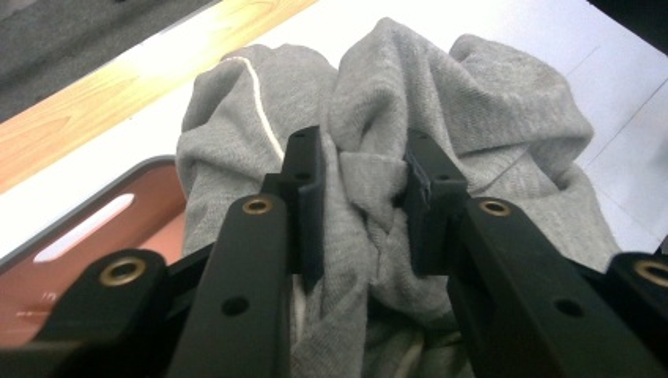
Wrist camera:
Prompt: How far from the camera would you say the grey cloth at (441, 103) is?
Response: About 11.8 cm

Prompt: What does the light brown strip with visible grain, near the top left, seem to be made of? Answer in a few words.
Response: Wood, or a wood-look material.

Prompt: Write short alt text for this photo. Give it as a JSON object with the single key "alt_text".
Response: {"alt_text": "Black gripper jaws holding a bunched-up grey cloth above a white surface, with a salmon-coloured bin at the left."}

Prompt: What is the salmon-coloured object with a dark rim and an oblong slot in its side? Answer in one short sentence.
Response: It is a bin or tray with a handle hole.

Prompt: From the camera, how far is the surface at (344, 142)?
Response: About 11.0 cm

